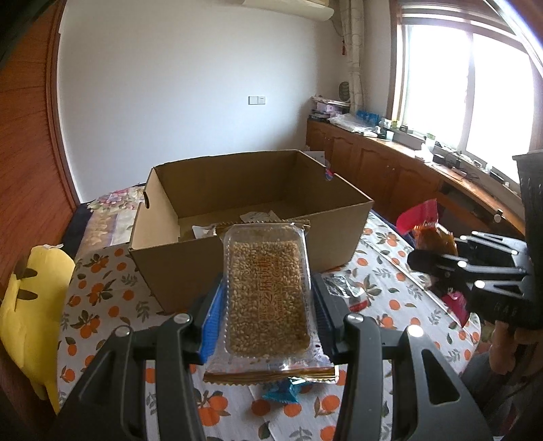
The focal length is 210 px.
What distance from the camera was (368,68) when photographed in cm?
145.7

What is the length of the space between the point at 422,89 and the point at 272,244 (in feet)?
6.975

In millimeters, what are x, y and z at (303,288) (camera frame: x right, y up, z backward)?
(18, -34, -107)

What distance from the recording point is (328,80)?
1.856m

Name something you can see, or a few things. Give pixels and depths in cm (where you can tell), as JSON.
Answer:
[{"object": "open cardboard box", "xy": [192, 266], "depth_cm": 20.5}, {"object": "orange-print sheet", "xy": [102, 291], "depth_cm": 24.7}, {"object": "yellow plush", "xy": [30, 305]}]

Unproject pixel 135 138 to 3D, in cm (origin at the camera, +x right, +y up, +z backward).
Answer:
(-121.9, 78.5, -149.3)

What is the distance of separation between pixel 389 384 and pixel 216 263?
0.259 meters

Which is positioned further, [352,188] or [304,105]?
[304,105]

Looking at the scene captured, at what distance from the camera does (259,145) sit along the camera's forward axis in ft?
6.721

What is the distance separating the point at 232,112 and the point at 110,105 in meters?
1.181

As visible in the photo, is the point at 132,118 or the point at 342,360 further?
the point at 132,118

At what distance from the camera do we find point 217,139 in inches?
72.74

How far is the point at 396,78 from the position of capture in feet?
4.124

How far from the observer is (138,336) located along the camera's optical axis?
0.064 m

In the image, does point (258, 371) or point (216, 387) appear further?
point (216, 387)

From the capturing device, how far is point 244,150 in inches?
79.55

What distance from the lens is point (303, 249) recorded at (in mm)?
121

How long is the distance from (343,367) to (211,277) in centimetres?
19.2
